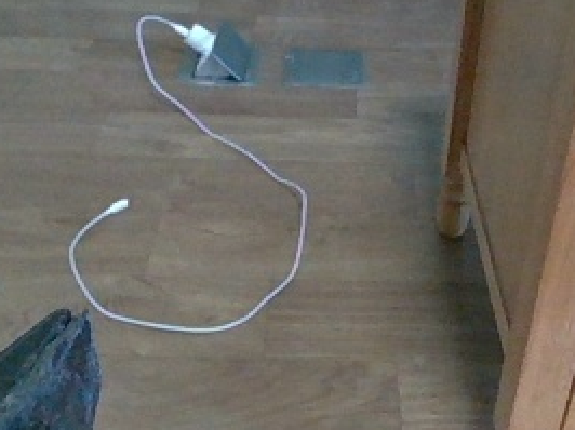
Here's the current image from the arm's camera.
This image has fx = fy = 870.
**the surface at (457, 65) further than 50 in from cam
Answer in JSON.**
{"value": false}

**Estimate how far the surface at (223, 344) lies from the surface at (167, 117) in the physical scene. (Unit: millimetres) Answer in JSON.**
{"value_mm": 450}

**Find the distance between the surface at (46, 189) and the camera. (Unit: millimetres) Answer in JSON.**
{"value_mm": 1072}

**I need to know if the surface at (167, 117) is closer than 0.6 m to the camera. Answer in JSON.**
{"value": false}

